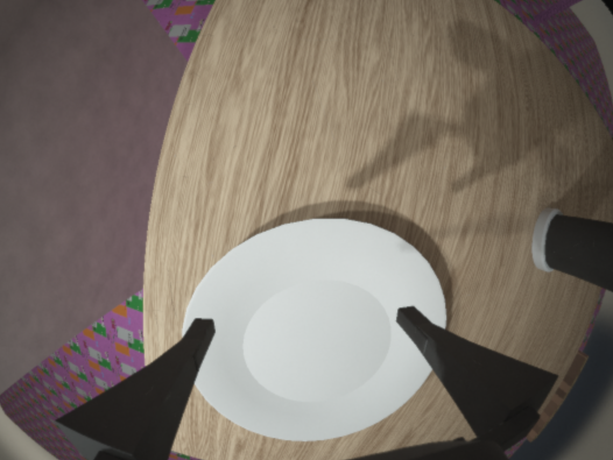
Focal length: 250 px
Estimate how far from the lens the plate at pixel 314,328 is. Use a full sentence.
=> As far as I can tell, the plate at pixel 314,328 is 21.8 cm from the camera.
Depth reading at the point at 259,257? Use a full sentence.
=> As far as I can tell, the point at 259,257 is 19.1 cm from the camera.
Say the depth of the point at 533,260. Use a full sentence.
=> The picture puts the point at 533,260 at a depth of 24.6 cm.
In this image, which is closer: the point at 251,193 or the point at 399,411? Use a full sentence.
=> The point at 251,193 and the point at 399,411 differ in depth, and the closer of them is the point at 251,193.
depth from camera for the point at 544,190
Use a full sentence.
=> From where the picture was taken, the point at 544,190 is about 23.6 cm away.
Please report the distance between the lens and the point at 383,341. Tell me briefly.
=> The depth of the point at 383,341 is 22.8 cm.
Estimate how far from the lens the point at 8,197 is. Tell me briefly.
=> The point at 8,197 is at a depth of 17.7 cm.
